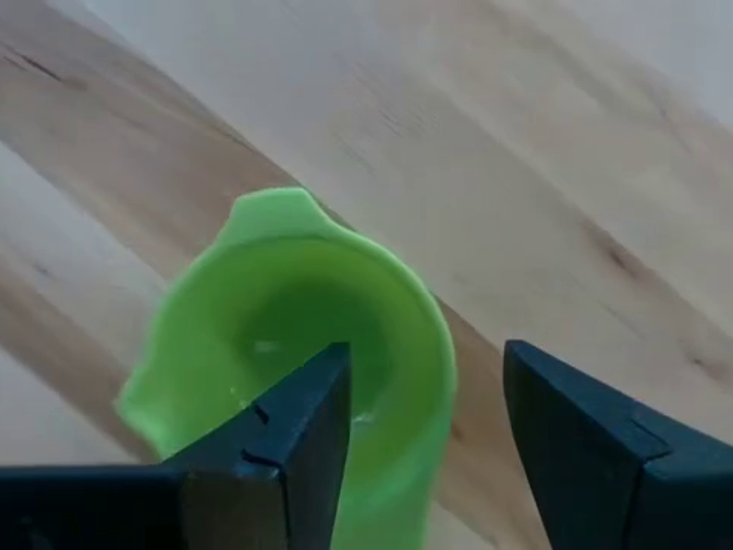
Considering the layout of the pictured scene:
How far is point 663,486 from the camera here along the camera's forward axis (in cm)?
5.3

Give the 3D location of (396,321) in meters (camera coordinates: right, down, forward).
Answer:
(0.008, 0.012, 0.127)

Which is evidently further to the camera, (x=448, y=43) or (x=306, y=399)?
(x=448, y=43)

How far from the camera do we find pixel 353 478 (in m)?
0.128

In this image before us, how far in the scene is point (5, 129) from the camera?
0.462 ft

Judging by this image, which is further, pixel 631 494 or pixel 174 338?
pixel 174 338

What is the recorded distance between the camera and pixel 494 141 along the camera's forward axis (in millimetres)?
136

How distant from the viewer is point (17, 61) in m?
0.141

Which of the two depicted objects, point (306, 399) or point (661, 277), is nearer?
point (306, 399)

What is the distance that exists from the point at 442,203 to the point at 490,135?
2.4 cm

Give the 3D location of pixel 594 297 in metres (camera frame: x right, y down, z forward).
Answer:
(0.064, 0.006, 0.135)

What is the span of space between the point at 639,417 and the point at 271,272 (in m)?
0.085

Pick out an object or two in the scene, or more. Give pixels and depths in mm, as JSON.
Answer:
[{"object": "cup", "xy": [295, 330], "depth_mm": 130}]

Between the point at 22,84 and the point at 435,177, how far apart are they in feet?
0.389

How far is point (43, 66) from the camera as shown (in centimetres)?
14.1

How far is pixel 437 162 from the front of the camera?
0.137 meters

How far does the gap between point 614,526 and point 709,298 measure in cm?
9.9

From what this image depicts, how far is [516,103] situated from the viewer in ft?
0.446
